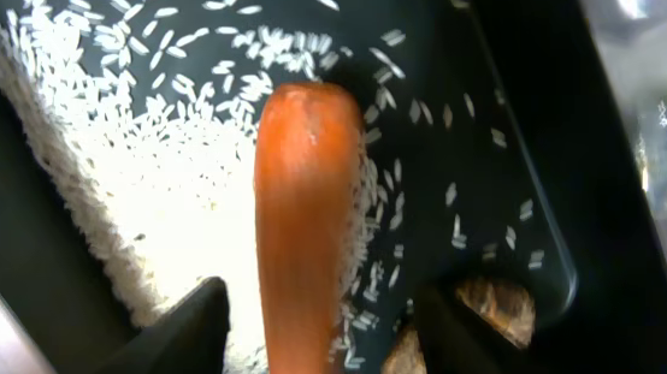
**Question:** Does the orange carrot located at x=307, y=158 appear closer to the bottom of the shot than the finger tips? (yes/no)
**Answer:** No.

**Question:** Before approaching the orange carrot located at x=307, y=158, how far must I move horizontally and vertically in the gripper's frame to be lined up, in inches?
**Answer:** The sideways and vertical offset from the gripper's axis to the orange carrot located at x=307, y=158 is 0.1in to the left and 1.2in up.

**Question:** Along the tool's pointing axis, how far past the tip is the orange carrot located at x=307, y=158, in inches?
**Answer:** The along-axis distance from the fingertips to the orange carrot located at x=307, y=158 works out to 0.6in.

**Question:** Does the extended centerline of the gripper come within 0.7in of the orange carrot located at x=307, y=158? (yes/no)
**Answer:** no

